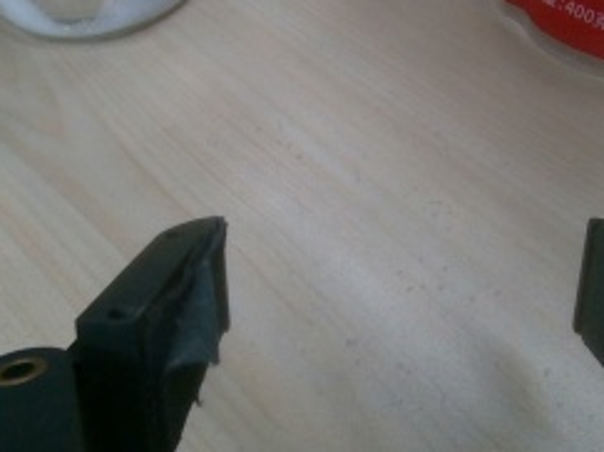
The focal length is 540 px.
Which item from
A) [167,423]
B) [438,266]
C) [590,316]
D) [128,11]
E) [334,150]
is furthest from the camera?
[128,11]

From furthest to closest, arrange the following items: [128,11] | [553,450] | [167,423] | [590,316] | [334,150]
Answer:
[128,11]
[334,150]
[553,450]
[590,316]
[167,423]

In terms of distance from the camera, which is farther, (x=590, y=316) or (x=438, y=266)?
(x=438, y=266)

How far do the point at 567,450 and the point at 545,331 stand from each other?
0.027m

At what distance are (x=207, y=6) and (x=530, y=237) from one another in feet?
0.442

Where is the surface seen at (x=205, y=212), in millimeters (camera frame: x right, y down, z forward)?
(-26, -4, 152)

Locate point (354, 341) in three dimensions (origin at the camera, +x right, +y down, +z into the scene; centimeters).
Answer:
(1.3, 2.8, 13.1)

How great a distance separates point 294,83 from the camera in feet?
0.564

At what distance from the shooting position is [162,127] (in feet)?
0.548

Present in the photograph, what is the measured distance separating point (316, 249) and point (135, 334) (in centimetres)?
8.5

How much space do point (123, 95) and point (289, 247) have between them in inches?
3.00

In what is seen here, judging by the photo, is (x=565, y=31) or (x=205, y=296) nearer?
(x=205, y=296)

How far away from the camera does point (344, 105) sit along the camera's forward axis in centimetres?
16.6

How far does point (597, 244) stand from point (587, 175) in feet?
0.218

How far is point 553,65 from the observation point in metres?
0.166

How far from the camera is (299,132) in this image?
163 millimetres

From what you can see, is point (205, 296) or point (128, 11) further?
point (128, 11)

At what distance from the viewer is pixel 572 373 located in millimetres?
123

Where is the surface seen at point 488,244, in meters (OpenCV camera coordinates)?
(0.050, 0.005, 0.140)

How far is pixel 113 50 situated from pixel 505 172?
0.438 feet

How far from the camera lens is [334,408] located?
12.4 cm

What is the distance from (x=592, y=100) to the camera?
158 mm

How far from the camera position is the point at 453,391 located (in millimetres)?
124
